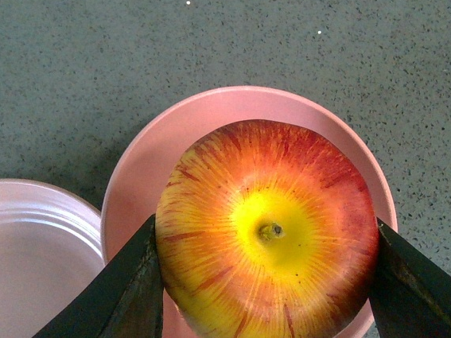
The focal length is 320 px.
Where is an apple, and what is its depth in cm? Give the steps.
Position in the image: (267, 227)
Edges: (156, 228), (376, 228)
Apparent size = 376 - 156 = 220 px
Real size ≈ 5.8 cm
Distance = focal length * real size / apparent size = 320 * 5.8 / 220 = 8.4 cm
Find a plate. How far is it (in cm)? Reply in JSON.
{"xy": [124, 186], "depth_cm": 14.8}
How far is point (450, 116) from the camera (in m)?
0.220
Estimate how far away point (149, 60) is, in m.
0.247
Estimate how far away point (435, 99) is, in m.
0.225
